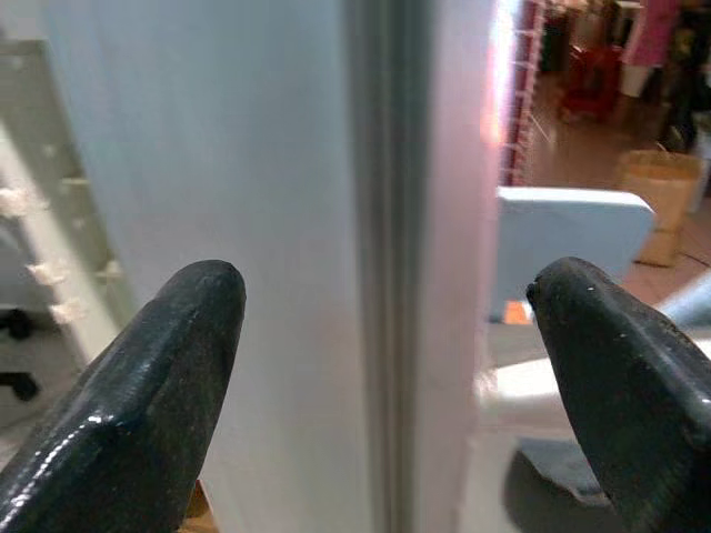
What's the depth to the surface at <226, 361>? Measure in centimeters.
8.8 centimeters
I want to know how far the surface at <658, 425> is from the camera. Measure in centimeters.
6.2 centimeters
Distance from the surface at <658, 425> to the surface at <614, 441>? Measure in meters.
0.012 meters
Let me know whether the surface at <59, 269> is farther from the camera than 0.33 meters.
Yes
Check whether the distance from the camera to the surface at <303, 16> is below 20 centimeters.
Yes
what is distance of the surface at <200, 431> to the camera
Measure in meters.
0.075 meters
